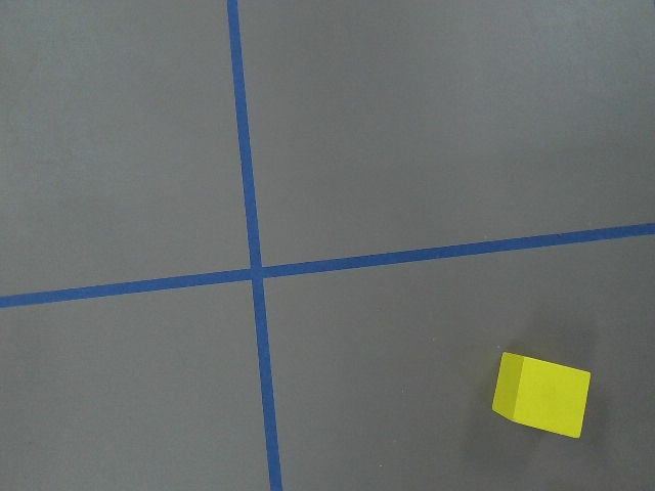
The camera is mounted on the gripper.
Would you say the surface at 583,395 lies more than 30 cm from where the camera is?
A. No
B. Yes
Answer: B.
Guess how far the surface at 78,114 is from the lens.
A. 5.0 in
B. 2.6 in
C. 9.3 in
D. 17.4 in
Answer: D.
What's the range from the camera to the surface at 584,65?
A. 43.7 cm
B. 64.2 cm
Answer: A.
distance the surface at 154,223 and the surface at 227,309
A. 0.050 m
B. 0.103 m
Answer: B.
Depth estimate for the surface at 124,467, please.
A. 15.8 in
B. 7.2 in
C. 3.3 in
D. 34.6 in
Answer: A.
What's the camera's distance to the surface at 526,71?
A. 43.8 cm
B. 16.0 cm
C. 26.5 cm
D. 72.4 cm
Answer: A.
